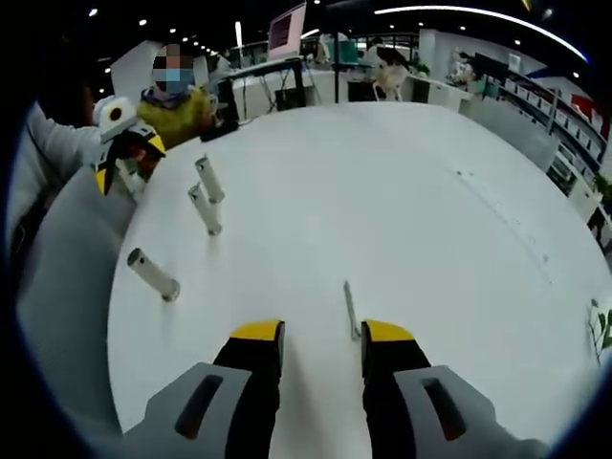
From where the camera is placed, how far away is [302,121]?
456mm

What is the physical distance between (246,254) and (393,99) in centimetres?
234.8

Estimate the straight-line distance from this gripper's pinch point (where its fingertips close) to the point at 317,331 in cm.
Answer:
2.5

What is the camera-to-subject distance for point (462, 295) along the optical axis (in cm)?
15.0

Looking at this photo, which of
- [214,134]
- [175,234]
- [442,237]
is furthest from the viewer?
[214,134]

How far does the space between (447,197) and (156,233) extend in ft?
1.38

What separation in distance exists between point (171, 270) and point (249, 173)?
0.19 metres

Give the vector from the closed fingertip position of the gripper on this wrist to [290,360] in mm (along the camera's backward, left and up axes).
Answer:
(-4, 23, -34)

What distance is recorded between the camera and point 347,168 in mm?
292

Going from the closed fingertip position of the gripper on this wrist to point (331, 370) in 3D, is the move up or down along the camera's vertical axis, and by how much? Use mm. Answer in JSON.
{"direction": "down", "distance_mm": 39}

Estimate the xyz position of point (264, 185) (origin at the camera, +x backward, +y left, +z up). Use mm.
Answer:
(-275, 72, 68)

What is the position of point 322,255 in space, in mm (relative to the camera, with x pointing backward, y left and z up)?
(-192, -7, -22)

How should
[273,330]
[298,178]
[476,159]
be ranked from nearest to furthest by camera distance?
[273,330] < [298,178] < [476,159]

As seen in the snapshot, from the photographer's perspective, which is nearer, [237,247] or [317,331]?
[317,331]

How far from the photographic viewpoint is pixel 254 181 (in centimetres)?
28.4

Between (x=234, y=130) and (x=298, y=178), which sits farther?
(x=234, y=130)

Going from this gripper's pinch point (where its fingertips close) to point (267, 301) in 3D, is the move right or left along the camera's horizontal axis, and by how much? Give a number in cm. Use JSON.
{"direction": "left", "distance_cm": 4.5}

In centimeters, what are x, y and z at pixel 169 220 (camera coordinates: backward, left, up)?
(-24.2, 21.4, 1.8)

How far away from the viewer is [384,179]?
27.2cm

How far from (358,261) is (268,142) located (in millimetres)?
315

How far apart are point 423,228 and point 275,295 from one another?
0.568ft

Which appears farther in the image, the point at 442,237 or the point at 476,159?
the point at 476,159

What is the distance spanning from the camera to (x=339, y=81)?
5.298 ft

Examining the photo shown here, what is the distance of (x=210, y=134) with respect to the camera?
429 mm

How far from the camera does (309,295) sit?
0.546 ft

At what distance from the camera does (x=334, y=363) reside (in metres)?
0.13

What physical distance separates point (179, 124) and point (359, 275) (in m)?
1.03
